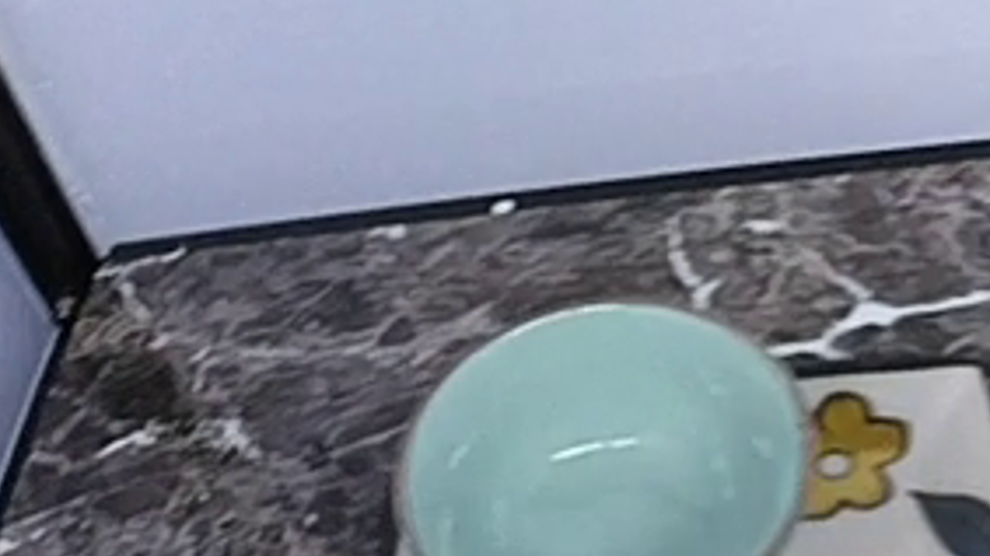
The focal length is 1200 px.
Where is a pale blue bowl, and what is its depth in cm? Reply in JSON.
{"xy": [606, 470], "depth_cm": 36.9}
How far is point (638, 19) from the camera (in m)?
0.506
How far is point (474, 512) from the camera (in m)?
0.345
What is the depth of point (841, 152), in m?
0.552
